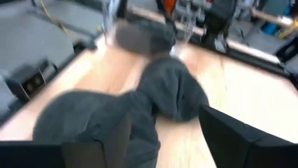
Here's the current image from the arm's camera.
After going 0.05 m forward, am I still short of the hat at (97,116)?
Answer:
Yes.
Estimate the left/right move needed to align the gripper with the hat at (97,116). A rough figure will do.
Answer:
0.10 m left.
How far up or down in the gripper frame must the TCP shift to be aligned with the hat at (97,116)? A rough figure will do.
Answer:
0.08 m down.
